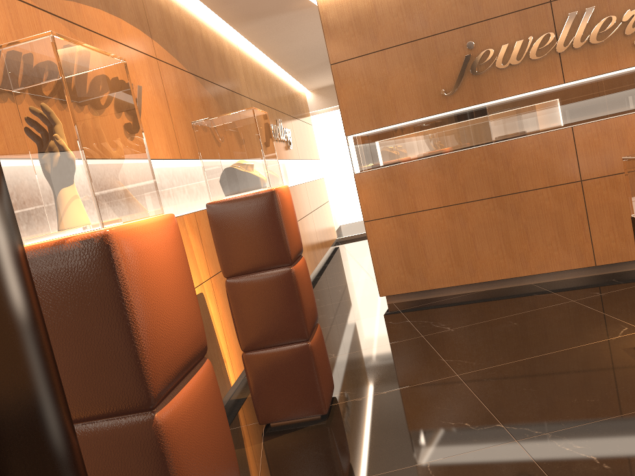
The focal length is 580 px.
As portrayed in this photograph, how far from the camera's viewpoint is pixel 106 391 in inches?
58.7

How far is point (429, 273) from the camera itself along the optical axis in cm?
600

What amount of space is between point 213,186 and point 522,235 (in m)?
3.39

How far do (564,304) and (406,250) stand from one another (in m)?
1.69

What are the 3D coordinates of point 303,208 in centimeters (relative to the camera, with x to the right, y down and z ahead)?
(-23, -47, 912)

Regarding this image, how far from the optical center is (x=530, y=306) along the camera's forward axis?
16.6ft

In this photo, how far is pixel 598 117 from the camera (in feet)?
17.3

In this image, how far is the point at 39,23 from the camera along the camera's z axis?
279 cm

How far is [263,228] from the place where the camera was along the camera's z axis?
3.52 m

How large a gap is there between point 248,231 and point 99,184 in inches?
80.6

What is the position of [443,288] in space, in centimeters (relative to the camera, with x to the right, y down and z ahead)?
(132, 53, 603)

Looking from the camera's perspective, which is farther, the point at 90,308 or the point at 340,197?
the point at 340,197

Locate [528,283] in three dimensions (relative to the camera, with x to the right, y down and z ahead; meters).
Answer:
(2.11, 0.46, 5.76)

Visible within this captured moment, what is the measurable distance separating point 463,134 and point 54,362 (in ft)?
18.5

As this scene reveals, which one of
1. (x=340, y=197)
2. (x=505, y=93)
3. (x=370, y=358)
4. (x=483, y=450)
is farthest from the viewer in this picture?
(x=340, y=197)

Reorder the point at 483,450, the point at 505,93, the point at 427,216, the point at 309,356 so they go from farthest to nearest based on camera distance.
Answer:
the point at 427,216
the point at 505,93
the point at 309,356
the point at 483,450

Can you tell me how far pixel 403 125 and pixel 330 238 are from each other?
590 cm

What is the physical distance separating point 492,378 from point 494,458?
979 mm

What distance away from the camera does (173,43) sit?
15.3 ft

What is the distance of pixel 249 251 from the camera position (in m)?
3.55

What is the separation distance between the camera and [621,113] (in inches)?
205

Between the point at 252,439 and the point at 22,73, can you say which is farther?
the point at 252,439

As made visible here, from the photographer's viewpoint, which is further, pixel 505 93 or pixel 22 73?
pixel 505 93
